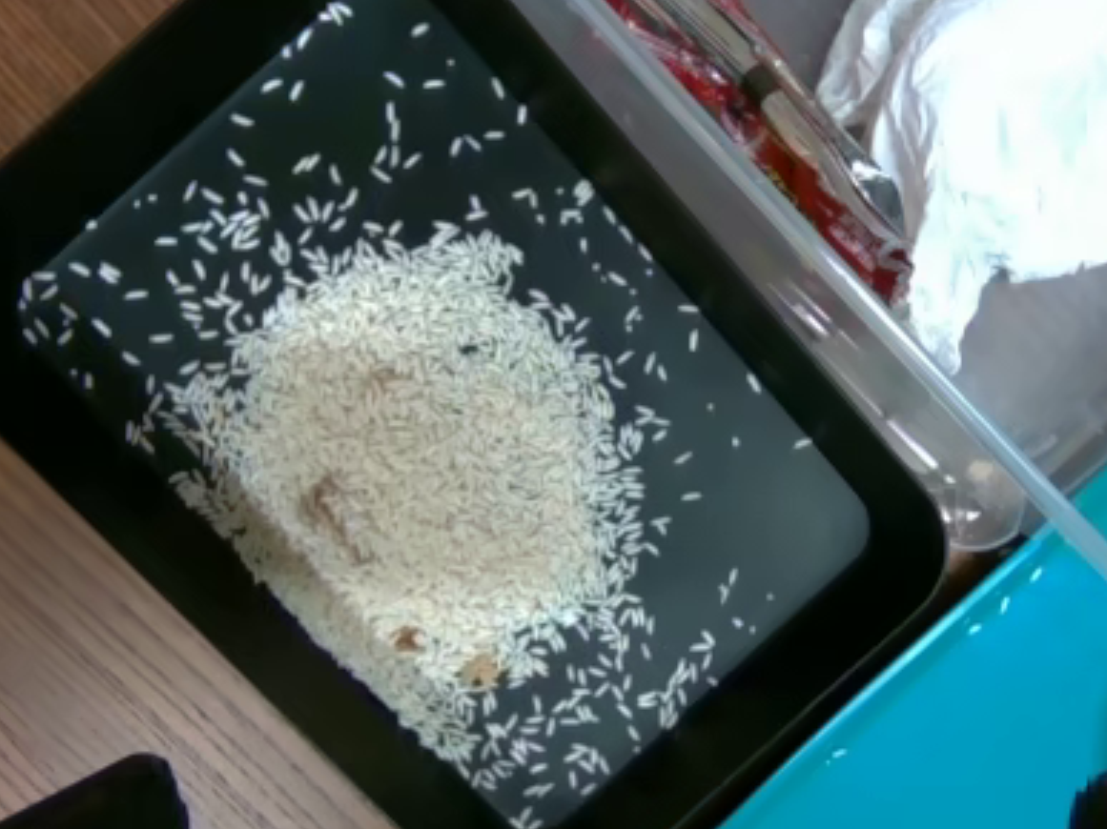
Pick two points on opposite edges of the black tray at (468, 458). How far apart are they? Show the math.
True size ~ 28.4 cm
Edges: (114, 66), (752, 773)
Size in pixels = sqrt((752 - 114)**2 + (773 - 66)**2) = 952 px
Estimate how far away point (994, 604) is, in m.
0.328
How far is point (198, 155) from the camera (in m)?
0.290
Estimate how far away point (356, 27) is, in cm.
28.9
